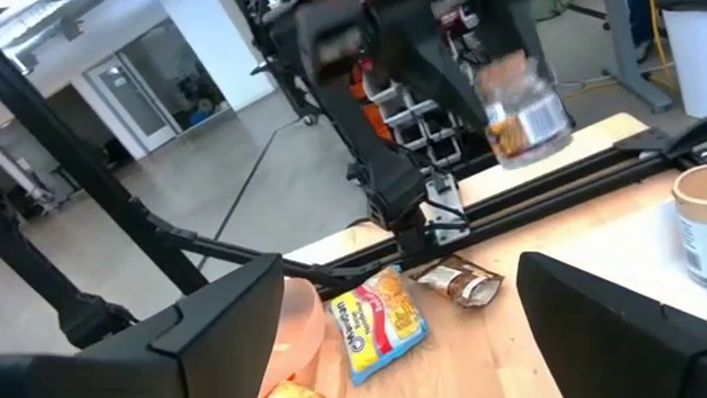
camera to the spot at pixel (144, 310) longer than camera to the spot at pixel (540, 75)? Yes or no?

Yes.

Checking: how far is the spot at pixel (161, 149) from my camera right now? Use centimetres.

575.0 cm or so.

Which one is more in the foreground, the spot at pixel (121, 12) or the spot at pixel (60, 325)?

Should be the spot at pixel (60, 325).

From the spot at pixel (419, 284), how far is the spot at pixel (540, 75)? Use centimetres.

44.0 cm

What's the camera's distance to the spot at pixel (591, 160)? Use centimetres.

I'd estimate 62.5 cm.

Say how far the spot at pixel (591, 160) is from the spot at pixel (121, 12). Use centimetres.

That's roughly 560.0 cm.

Depth of the spot at pixel (419, 284) from the viewer? Use centimetres.

It's 62.0 cm away.

